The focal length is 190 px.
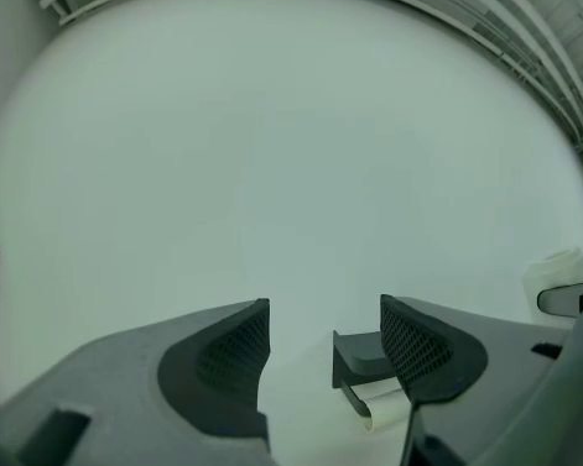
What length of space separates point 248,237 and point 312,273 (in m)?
0.112

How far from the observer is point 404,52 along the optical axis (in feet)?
1.345

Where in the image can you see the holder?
[362,359]

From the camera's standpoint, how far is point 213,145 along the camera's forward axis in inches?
12.48

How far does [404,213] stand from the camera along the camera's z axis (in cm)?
30.6

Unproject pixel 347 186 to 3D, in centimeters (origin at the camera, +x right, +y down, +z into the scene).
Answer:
(9.8, -8.2, 31.1)

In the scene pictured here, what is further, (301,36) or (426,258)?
(301,36)

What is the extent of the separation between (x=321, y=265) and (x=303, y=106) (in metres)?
0.321

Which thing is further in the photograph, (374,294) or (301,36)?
(301,36)

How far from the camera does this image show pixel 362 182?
12.32 inches

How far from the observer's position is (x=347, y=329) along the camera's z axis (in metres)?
0.273

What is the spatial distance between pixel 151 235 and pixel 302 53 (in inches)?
21.99

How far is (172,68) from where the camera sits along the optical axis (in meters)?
0.344

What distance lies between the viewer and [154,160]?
308mm

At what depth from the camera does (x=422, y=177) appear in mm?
323

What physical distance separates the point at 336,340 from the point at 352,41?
0.806 metres

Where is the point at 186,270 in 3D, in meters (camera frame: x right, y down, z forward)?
(-0.163, 0.060, 0.279)
